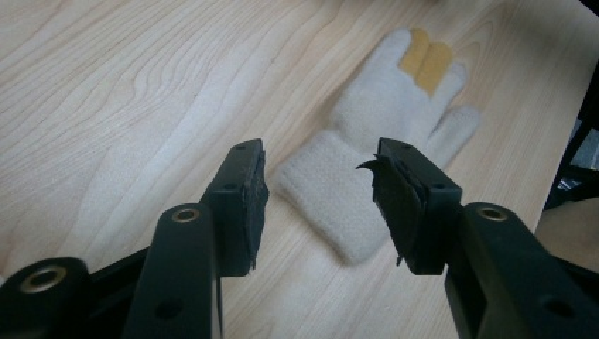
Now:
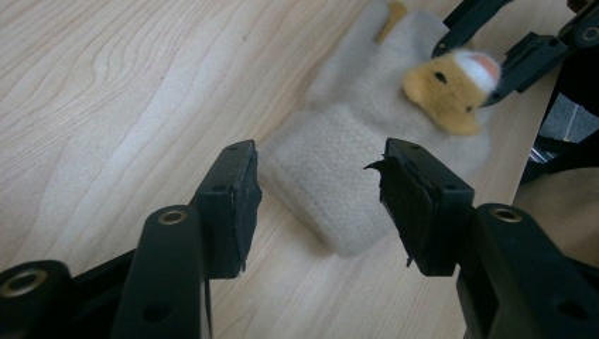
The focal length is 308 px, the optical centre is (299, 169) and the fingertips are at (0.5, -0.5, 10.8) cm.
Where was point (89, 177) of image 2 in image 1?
[125, 185]
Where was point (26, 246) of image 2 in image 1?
[64, 248]
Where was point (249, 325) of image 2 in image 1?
[268, 337]
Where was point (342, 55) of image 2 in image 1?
[364, 78]
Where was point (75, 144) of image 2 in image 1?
[114, 154]
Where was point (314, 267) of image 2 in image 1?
[333, 284]
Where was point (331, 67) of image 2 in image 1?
[354, 89]
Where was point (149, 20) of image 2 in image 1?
[185, 42]
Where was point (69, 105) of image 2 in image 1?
[111, 118]
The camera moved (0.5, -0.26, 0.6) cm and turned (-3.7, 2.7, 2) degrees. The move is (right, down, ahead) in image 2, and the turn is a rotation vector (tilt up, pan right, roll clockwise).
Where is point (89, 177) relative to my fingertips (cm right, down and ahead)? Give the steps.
Same point in image 1: (125, 185)
Lens distortion: small
With the camera's turn undone = (125, 185) rotated by (3.7, -2.7, -2) degrees = (106, 172)
Parallax in x = 106 - 89 = 17 px
Pixels from centre = 106 - 299 = -193 px
Depth = (focal length * move right - pixels from centre * move ahead) / parallax = (308 * 0.5 - (-193) * 0.6) / 17 = (154 - (-115.8)) / 17 = 269.8 / 17 = 15.9 cm
Right of the camera ~ -11.0 cm
Down from the camera ~ 0.4 cm
Offset = (right, down, depth) - fingertips = (-11.0, 0.4, 15.9) - (0.5, -0.5, 10.8) = (-11.5, 0.9, 5.1) cm
Between the fingers? no
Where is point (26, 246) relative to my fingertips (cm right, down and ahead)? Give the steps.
Same point in image 1: (64, 248)
Lens distortion: small
With the camera's turn undone = (64, 248) rotated by (3.7, -2.7, -2) degrees = (47, 238)
Parallax in x = 47 - 26 = 21 px
Pixels from centre = 47 - 299 = -252 px
Depth = (focal length * move right - pixels from centre * move ahead) / parallax = (308 * 0.5 - (-252) * 0.6) / 21 = (154 - (-151.2)) / 21 = 305.2 / 21 = 14.5 cm
Right of the camera ~ -13.0 cm
Down from the camera ~ 3.7 cm
Offset = (right, down, depth) - fingertips = (-13.0, 3.7, 14.5) - (0.5, -0.5, 10.8) = (-13.5, 4.2, 3.7) cm
Between the fingers? no
